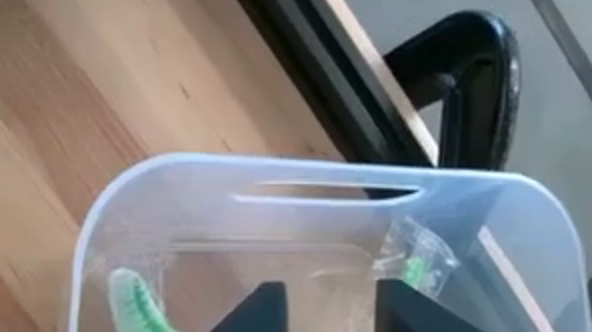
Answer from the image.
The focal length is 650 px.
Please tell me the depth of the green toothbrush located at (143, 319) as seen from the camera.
7 inches
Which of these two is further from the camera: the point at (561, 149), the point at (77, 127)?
the point at (561, 149)
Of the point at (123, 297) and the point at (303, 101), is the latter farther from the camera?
yes
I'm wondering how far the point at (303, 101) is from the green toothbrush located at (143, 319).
4 inches
